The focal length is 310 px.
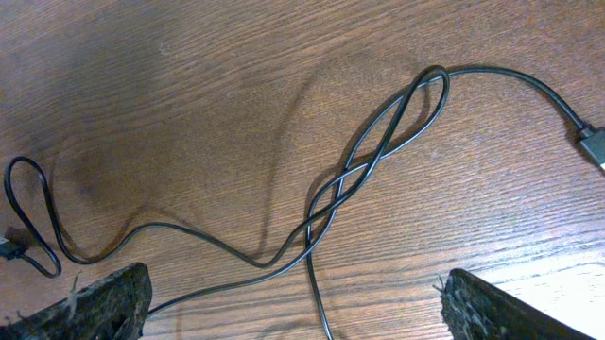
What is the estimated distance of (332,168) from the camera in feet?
0.676

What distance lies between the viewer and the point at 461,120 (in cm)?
18.9

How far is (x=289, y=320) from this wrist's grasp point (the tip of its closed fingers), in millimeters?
137

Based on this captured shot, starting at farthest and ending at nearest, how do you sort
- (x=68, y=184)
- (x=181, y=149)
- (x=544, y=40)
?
(x=68, y=184), (x=181, y=149), (x=544, y=40)

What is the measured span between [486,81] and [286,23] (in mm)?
135

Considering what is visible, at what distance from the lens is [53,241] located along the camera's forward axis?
25.5cm

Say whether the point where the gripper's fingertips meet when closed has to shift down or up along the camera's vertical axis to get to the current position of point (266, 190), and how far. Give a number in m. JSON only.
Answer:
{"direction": "up", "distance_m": 0.020}

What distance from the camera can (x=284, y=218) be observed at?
21.3 centimetres

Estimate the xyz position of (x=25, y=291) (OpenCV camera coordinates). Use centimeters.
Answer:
(-23.5, 10.4, 26.0)

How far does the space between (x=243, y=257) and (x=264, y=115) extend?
10.2cm

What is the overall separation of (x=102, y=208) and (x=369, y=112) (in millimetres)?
219

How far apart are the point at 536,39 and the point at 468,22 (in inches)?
1.56

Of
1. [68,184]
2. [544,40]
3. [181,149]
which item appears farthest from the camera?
[68,184]

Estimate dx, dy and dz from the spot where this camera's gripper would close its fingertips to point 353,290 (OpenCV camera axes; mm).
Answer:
(35, 45, 108)

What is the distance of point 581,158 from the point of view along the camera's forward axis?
0.176 m

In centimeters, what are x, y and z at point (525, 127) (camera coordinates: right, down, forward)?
(13.5, -2.5, 18.2)

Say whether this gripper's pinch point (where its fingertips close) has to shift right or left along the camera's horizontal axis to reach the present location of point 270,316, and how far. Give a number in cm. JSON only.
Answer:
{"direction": "left", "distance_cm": 2.0}

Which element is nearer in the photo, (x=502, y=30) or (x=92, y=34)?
(x=502, y=30)

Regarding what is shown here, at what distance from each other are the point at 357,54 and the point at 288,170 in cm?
9.0

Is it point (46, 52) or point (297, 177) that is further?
point (46, 52)

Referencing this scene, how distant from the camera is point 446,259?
0.626 feet

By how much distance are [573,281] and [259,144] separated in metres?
0.208

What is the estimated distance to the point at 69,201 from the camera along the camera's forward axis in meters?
0.251

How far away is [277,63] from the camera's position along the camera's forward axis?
21.4 centimetres

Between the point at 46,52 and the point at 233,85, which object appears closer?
the point at 233,85

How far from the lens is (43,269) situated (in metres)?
0.256

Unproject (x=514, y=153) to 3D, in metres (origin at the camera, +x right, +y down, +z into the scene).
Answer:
(0.129, -0.010, 0.183)
